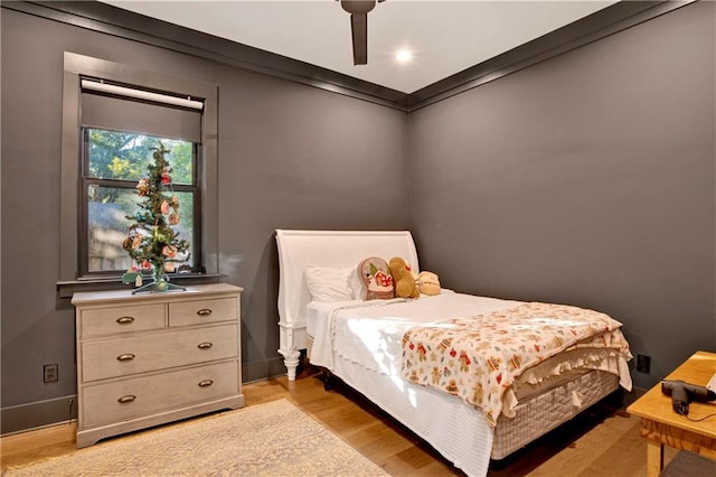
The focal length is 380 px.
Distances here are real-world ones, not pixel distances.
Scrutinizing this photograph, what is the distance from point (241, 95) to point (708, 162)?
3413 millimetres

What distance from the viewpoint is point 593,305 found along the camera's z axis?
2887 millimetres

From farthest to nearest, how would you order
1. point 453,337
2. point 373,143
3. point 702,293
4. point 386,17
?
point 373,143 > point 386,17 > point 702,293 > point 453,337

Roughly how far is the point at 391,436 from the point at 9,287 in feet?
8.40

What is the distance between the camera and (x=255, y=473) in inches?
76.0

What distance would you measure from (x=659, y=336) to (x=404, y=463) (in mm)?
1925

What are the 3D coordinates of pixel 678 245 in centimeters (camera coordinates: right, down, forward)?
(208, 5, 248)

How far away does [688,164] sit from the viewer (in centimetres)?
244

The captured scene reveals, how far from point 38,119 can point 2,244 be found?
837mm

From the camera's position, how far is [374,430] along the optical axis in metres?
2.40

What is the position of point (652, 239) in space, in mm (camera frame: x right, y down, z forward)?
(1999, 4, 2582)

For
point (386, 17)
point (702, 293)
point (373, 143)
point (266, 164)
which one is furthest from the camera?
point (373, 143)

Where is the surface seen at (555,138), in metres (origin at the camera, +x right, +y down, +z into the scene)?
(1.62, -0.82, 3.12)

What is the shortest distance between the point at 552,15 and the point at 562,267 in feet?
6.29

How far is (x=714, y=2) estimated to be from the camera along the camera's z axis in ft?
7.73

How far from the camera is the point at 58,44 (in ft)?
8.39

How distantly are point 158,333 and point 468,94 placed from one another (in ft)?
11.3

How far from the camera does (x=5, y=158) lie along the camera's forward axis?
94.1 inches

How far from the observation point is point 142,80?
2824 mm

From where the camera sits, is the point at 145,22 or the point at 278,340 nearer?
the point at 145,22

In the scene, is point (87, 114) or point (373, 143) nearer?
point (87, 114)

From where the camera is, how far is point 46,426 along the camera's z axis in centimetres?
246

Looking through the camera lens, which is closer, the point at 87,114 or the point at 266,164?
the point at 87,114
